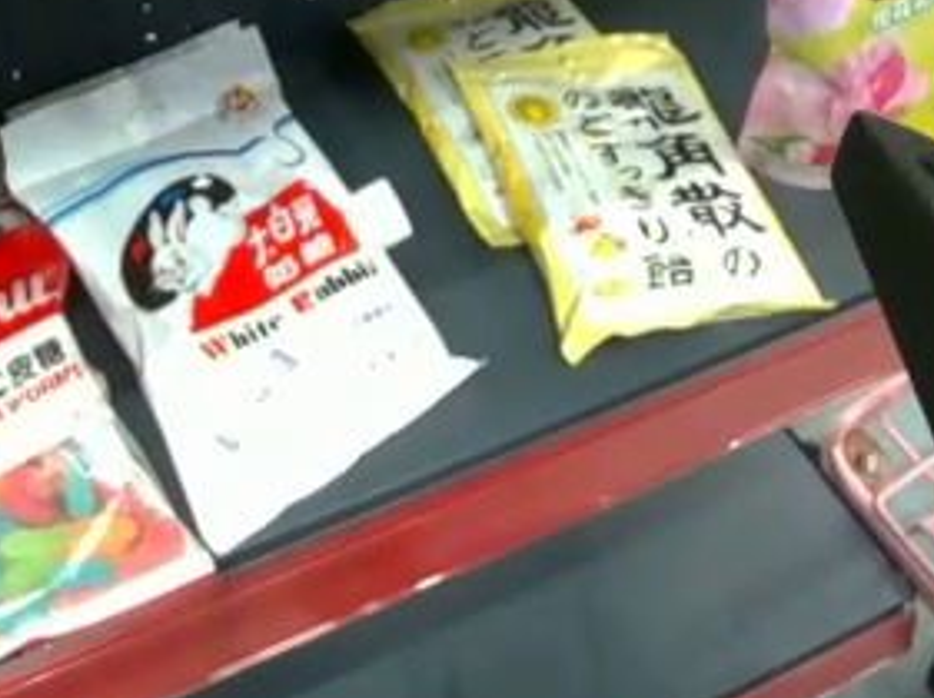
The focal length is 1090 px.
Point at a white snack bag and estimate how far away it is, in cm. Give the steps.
Position in the image: (274, 330)
Opposite edges: (95, 80), (348, 467)
Apparent size = √((348 - 95)² + (467 - 80)²) = 462 px
Real size ≈ 21.6 cm
Depth = focal length × real size / apparent size = 1090 × 21.6 / 462 = 51.0 cm
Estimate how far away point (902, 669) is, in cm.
88.9
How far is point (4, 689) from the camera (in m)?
0.409
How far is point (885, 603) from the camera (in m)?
0.834
